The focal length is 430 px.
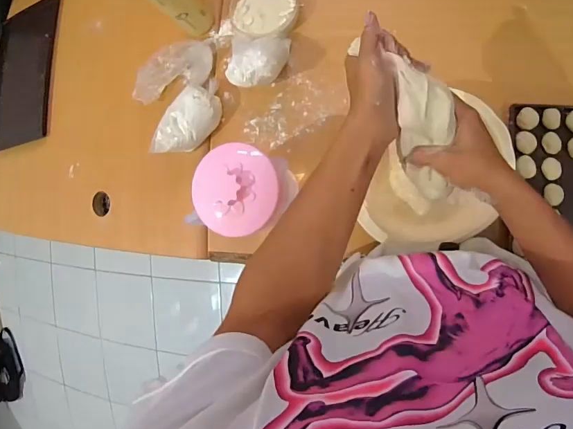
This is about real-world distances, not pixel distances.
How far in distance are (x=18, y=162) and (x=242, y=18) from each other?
1.908 feet

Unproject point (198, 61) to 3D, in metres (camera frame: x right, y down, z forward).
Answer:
(-0.156, -0.257, 0.689)

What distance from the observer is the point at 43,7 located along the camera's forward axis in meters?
0.858

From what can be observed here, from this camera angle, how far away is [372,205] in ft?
2.043

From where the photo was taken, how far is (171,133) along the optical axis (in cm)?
67.5

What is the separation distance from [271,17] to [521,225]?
0.515m

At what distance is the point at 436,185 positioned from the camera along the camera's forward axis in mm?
404

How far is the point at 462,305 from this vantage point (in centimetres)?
35.4

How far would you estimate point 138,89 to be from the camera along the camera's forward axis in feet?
2.341

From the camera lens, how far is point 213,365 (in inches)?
12.07

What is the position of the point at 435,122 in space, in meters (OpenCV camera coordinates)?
(0.140, -0.084, 0.375)

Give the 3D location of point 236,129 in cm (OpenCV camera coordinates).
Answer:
(-8.4, -13.8, 69.5)

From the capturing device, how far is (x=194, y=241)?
71.8cm

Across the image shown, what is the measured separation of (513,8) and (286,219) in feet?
1.747

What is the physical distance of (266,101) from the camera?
0.682 m

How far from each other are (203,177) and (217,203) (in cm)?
4.1
